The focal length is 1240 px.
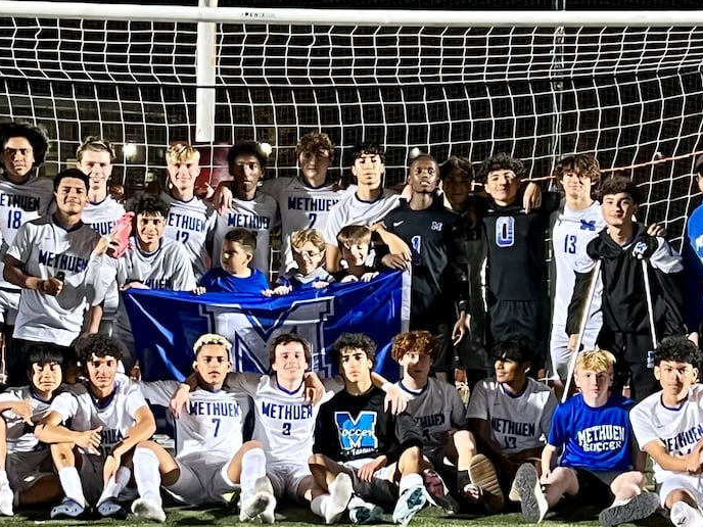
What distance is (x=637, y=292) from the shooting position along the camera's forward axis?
5.61 meters

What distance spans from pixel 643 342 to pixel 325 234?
1.51m

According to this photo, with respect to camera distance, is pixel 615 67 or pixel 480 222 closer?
pixel 480 222

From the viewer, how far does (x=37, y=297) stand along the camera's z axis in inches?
217

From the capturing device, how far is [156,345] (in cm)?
544

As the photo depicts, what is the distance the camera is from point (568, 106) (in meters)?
11.9

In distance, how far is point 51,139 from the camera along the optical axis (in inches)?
452

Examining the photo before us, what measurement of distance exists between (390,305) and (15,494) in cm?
186

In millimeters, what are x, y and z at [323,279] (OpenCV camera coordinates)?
(-129, 72, 5653)

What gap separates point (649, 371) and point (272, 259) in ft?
6.18

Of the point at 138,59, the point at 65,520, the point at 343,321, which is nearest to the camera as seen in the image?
the point at 65,520

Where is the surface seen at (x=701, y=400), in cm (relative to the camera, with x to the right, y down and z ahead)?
(134, 53, 494)

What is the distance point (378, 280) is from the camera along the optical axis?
560 centimetres

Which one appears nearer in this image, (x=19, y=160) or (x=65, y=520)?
(x=65, y=520)

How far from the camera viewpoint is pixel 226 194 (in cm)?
575

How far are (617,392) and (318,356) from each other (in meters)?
1.29

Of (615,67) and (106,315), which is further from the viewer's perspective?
(615,67)

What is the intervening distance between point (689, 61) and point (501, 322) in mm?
2048

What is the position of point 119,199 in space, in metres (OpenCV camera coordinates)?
(-1.15, -0.32, 6.06)

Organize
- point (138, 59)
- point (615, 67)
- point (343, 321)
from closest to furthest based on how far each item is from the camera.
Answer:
point (343, 321) < point (615, 67) < point (138, 59)

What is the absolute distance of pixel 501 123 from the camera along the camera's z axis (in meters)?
11.8

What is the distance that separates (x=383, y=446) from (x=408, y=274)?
99 centimetres

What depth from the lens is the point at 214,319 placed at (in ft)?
17.8
